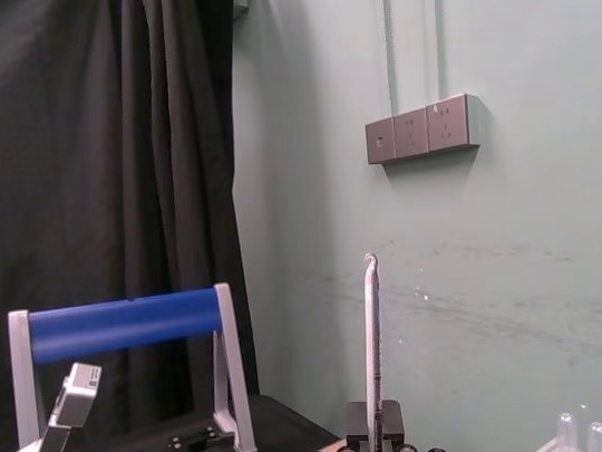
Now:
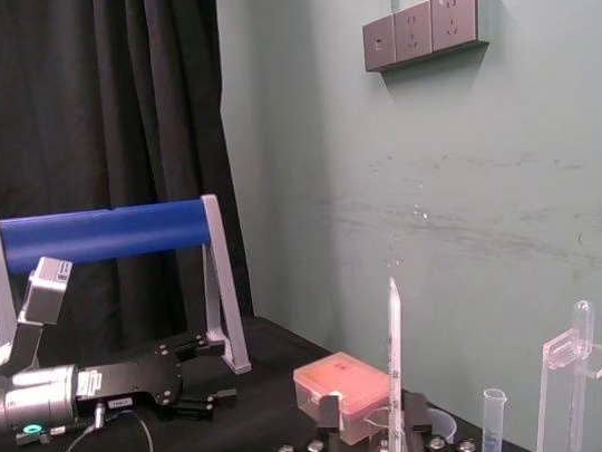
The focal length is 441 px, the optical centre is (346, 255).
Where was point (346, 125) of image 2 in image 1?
[350, 209]
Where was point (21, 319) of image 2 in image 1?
[52, 423]
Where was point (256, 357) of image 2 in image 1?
[262, 440]
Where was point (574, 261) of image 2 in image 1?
[569, 348]
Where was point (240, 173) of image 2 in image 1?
[248, 247]
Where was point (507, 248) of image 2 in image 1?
[505, 332]
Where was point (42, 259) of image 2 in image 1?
[75, 365]
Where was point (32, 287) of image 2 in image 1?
[66, 393]
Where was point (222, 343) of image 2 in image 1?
[232, 434]
